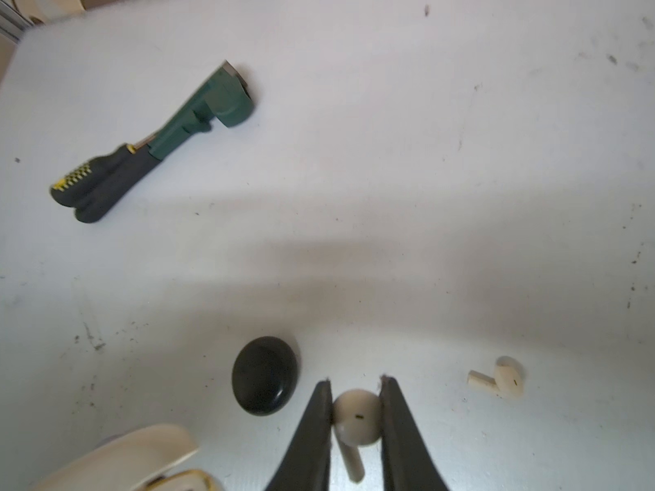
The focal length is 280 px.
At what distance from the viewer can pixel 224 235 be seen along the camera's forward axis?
26.5 cm

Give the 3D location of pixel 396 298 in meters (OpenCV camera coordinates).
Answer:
(0.052, 0.036, 0.200)

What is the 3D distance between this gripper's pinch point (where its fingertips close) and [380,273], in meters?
0.121

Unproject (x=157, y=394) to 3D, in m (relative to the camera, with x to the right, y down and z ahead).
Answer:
(-0.140, 0.117, 0.250)

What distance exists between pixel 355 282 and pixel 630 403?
0.576 feet

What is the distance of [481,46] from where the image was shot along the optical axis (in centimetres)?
22.3

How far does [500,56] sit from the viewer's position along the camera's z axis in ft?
0.704

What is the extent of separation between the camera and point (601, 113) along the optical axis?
17.9cm

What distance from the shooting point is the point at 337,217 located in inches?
9.09

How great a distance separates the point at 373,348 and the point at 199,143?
262 mm

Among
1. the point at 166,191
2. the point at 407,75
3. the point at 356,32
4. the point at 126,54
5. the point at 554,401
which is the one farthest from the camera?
the point at 126,54

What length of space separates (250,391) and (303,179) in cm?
16.3

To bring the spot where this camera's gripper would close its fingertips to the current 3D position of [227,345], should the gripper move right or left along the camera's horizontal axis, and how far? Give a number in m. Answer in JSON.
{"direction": "left", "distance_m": 0.089}

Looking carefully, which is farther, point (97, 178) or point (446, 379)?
point (97, 178)

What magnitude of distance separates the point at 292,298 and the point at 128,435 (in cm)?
13.9

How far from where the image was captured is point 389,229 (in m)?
0.213

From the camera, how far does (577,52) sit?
0.194 meters

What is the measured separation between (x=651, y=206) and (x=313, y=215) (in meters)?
0.236

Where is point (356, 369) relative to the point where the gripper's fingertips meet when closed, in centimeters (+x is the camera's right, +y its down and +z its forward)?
(1.3, 3.5, 10.3)

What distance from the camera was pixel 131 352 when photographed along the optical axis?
0.270 metres

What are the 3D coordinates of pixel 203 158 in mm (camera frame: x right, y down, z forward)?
(-127, -85, 299)

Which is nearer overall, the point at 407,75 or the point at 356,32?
the point at 407,75

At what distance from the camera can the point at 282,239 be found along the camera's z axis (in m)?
0.244

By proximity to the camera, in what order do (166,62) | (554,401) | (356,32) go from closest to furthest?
(554,401)
(356,32)
(166,62)

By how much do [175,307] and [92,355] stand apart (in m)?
0.094

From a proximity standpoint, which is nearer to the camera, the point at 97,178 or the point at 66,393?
the point at 66,393

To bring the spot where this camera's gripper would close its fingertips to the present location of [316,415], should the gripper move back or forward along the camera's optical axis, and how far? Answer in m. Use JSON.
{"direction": "back", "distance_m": 0.020}
